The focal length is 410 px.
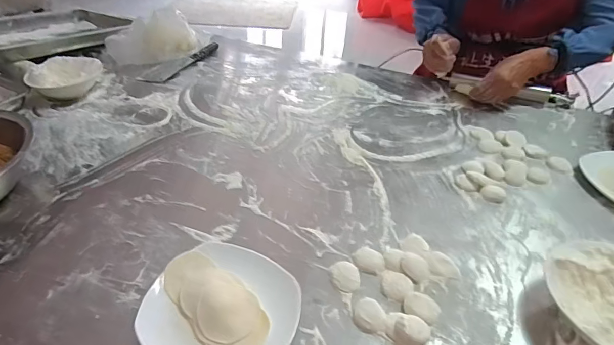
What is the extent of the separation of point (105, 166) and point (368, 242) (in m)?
0.472

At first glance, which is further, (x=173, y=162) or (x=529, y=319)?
(x=173, y=162)

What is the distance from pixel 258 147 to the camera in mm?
771

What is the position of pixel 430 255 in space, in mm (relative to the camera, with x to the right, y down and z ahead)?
(164, 112, 590)

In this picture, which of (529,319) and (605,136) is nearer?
(529,319)

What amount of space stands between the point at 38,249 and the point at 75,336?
0.535ft

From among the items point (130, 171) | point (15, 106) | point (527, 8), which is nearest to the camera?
point (130, 171)

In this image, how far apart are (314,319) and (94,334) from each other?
0.261 metres

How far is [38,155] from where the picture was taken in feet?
2.305

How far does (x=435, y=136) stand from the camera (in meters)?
0.847

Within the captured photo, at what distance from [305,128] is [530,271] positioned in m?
0.441

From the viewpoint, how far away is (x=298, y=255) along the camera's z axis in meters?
0.577

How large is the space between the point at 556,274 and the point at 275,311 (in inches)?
13.27

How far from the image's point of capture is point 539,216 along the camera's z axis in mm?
693

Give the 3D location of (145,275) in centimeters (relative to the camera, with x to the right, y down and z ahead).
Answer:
(-22.0, 13.9, 53.2)

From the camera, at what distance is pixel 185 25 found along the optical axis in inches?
41.50

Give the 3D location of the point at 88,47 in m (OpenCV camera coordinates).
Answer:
(-0.640, -0.365, 1.093)

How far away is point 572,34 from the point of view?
965mm

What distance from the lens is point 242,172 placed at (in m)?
0.713

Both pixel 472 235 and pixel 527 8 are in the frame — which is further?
pixel 527 8

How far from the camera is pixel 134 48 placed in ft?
3.383

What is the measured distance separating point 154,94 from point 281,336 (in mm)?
668

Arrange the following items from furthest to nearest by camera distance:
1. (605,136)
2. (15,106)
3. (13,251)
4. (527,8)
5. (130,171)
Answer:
(527,8)
(605,136)
(15,106)
(130,171)
(13,251)
